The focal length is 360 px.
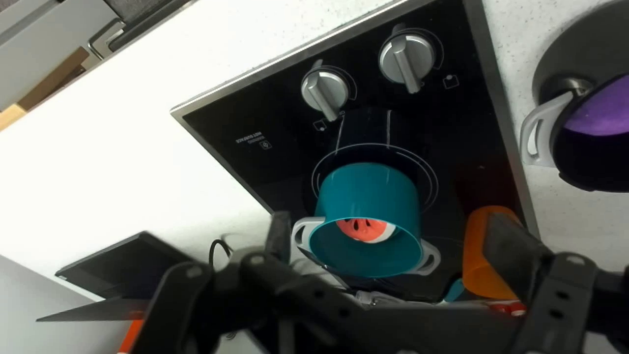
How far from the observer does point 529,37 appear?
267 millimetres

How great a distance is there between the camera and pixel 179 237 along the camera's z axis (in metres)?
0.584

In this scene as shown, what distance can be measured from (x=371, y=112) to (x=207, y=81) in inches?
6.24

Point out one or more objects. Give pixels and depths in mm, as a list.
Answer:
- dark-flecked red slice (366, 230): 389 mm
- cooktop (285, 113): 354 mm

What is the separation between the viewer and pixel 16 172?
51.4cm

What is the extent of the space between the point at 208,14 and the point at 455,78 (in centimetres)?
20.9

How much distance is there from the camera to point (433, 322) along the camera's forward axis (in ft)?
0.296

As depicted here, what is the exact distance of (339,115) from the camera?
34.5 centimetres

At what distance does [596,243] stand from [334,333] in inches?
19.55

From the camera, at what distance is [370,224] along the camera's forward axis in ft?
1.262

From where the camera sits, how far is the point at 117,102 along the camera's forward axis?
383mm

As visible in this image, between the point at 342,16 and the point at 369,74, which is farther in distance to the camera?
the point at 369,74

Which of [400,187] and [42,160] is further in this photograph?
[42,160]

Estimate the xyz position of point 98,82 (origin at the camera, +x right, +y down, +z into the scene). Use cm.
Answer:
(-22.2, -9.6, 36.8)

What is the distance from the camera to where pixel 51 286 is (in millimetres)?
815

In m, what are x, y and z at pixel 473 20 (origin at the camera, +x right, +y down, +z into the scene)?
(0.115, -0.114, 0.262)

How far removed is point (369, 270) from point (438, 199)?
11.6cm

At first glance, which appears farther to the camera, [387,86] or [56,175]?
[56,175]
